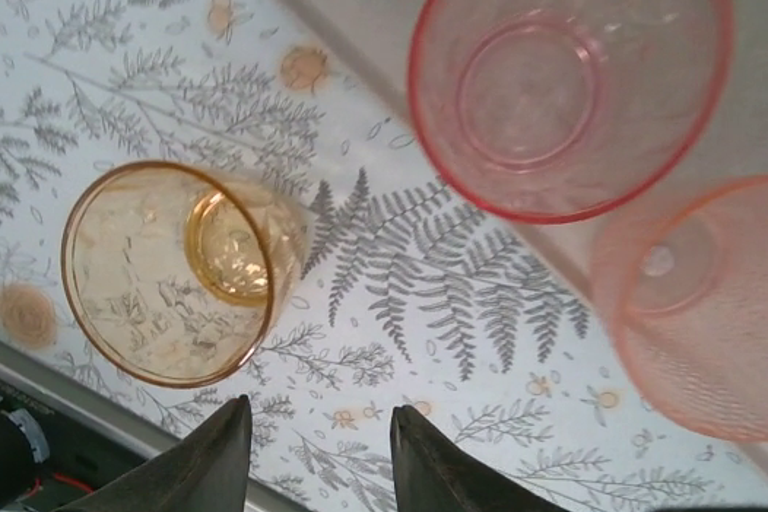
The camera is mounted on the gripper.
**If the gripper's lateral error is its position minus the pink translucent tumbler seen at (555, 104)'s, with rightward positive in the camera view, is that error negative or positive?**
negative

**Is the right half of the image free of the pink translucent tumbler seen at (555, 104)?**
no

